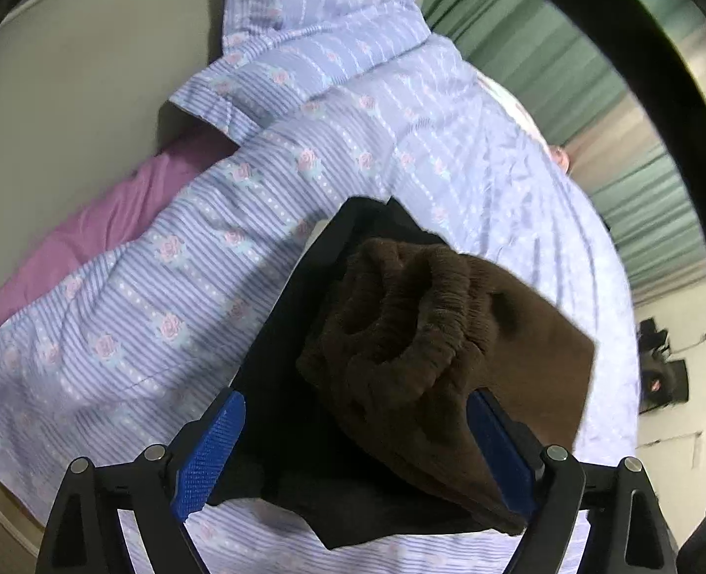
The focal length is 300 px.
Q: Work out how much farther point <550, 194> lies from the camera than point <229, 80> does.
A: 55.4 cm
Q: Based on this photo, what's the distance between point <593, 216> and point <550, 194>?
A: 62.6 cm
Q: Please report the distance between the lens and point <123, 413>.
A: 19.1 cm
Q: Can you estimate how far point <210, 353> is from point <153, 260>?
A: 10.1 cm
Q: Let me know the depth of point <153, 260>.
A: 23.1 cm
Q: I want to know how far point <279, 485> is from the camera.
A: 18.6 cm
